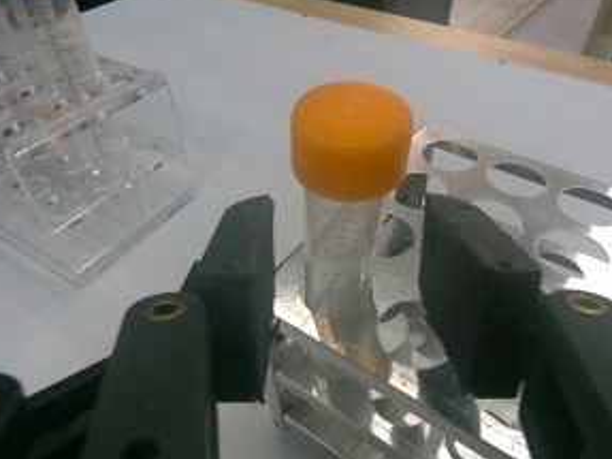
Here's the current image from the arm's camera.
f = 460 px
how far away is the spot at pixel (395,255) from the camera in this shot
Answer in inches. Approx. 5.0 in.
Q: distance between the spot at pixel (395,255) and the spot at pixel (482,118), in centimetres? Approx. 22.6 cm.
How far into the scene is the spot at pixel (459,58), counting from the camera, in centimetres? Approx. 38.0 cm.
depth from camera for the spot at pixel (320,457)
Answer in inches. Approx. 6.2 in.
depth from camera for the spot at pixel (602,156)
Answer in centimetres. Approx. 27.7 cm.
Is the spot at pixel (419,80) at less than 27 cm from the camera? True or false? False.
